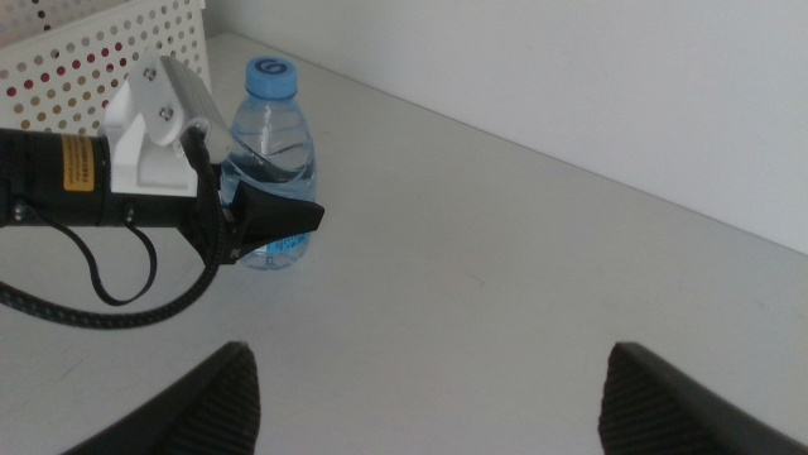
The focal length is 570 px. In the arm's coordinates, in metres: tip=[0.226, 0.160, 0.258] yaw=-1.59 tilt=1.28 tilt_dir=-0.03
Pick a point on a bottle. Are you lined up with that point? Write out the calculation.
Bottle: pixel (270, 163)
Spot straight below the gripper: below the image
Offset right in the image ~ -0.097 m
Offset up in the image ~ 0.267 m
Image right, in the arm's axes = (cos(yaw), sin(yaw)) = (cos(-1.59), sin(-1.59)) = (-0.019, -1.000)
Image up, in the arm's axes = (-sin(yaw), cos(yaw)) = (1.000, -0.019)
Move = offset right * image right + offset up * image up = -0.097 * (-0.019, -1.000) + 0.267 * (1.000, -0.019) = (0.269, 0.092) m
Goal = tip + move = (0.226, 0.160) + (0.269, 0.092) = (0.495, 0.252) m
Length of the move = sqrt(0.269**2 + 0.092**2) = 0.284 m
Lined up (within 0.02 m)? 0.284 >= 0.02, so no
